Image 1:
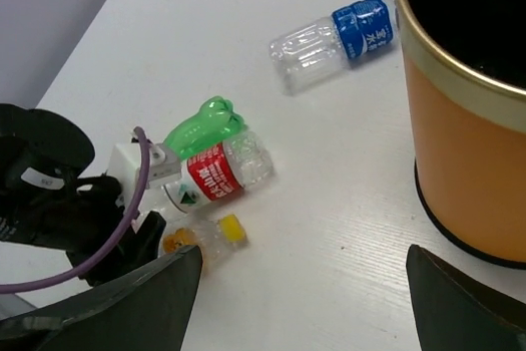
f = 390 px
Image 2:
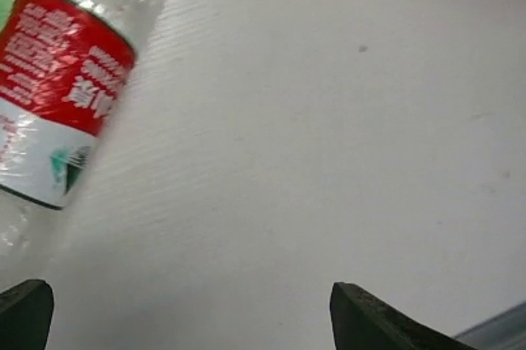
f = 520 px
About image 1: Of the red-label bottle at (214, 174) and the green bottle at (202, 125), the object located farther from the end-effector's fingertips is the green bottle.
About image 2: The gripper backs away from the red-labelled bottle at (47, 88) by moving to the right.
